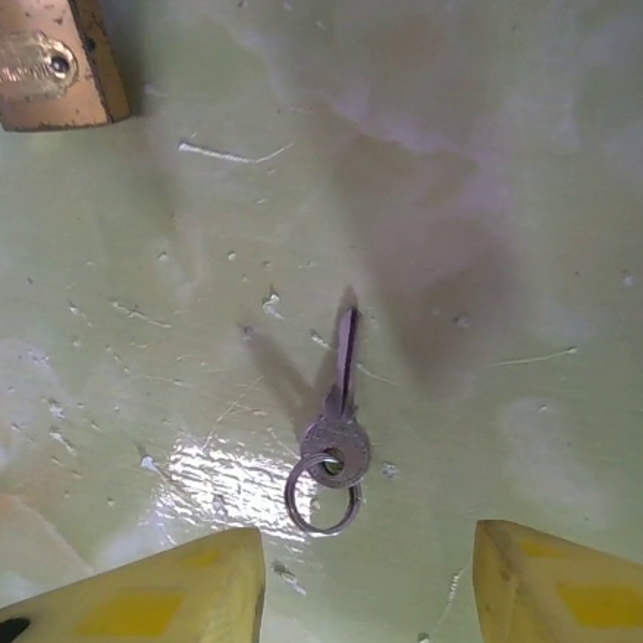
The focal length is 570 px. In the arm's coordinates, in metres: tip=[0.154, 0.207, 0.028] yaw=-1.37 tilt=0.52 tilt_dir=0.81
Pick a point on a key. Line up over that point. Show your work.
Key: pixel (335, 433)
Where the gripper would land: (397, 515)
Error right in the picture: about -0.011 m
Error up in the picture: about 0.016 m
Picture right, in the arm's axes = (cos(yaw), sin(yaw)) = (cos(-1.37), sin(-1.37)) = (0.199, -0.980)
Picture up, in the arm's axes = (-sin(yaw), cos(yaw)) = (0.980, 0.199)
Move = error right * picture right + error up * picture up = -0.011 * (0.199, -0.980) + 0.016 * (0.980, 0.199) = (0.013, 0.014) m
Goal = tip + move = (0.154, 0.207) + (0.013, 0.014) = (0.167, 0.221) m
Distance to move = sqrt(0.013^2 + 0.014^2) = 0.019 m
Already lined up (within 0.02 m)? 0.019 < 0.02, so yes
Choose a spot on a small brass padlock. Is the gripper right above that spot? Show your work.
Small brass padlock: pixel (35, 37)
Where the gripper would land: (397, 515)
Error right in the picture: about -0.062 m
Error up in the picture: about 0.092 m
Picture right, in the arm's axes = (cos(yaw), sin(yaw)) = (cos(-1.37), sin(-1.37)) = (0.199, -0.980)
Picture up, in the arm's axes = (-sin(yaw), cos(yaw)) = (0.980, 0.199)
Move = error right * picture right + error up * picture up = -0.062 * (0.199, -0.980) + 0.092 * (0.980, 0.199) = (0.078, 0.079) m
Goal = tip + move = (0.154, 0.207) + (0.078, 0.079) = (0.232, 0.286) m
Distance to move = sqrt(0.078^2 + 0.079^2) = 0.111 m
Lined up (within 0.02 m)? 0.111 >= 0.02, so no
